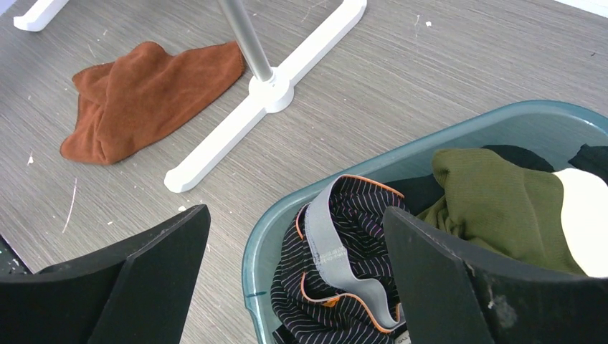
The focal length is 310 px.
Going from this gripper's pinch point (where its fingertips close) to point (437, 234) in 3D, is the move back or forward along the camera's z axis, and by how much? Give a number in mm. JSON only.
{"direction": "back", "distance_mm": 46}

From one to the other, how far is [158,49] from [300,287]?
406mm

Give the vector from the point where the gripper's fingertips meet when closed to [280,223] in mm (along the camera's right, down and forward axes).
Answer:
(-15, 27, 145)

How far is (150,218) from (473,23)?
509mm

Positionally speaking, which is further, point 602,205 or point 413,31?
point 413,31

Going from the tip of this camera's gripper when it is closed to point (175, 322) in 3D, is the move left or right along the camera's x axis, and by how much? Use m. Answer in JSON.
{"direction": "left", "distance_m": 0.042}

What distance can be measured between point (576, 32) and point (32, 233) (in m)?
0.776

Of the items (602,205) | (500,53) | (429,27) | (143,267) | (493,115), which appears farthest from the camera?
(429,27)

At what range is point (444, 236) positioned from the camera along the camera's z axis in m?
0.102

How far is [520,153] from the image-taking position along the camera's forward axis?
0.975 ft

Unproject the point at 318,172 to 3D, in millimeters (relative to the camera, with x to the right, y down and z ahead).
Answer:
(23, -4, 391)

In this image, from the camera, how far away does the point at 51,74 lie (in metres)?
0.526

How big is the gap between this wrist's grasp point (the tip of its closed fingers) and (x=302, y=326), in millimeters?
141

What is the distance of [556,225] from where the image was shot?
243 millimetres

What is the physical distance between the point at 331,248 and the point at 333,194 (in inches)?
1.96

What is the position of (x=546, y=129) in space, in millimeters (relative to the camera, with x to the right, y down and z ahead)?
(233, -44, 290)

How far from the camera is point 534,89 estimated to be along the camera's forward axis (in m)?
0.376

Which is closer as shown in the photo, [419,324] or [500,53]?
[419,324]

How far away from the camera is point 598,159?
0.251 m

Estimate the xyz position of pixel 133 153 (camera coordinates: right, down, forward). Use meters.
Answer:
(-0.238, -0.033, 0.440)

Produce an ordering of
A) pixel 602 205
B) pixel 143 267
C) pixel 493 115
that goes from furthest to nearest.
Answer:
pixel 493 115 > pixel 602 205 > pixel 143 267

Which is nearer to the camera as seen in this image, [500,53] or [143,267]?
[143,267]

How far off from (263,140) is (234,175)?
0.060 metres

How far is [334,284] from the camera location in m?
0.253

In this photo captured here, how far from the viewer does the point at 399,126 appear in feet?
1.283

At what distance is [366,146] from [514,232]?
0.195m

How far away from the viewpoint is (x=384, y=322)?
23.6cm
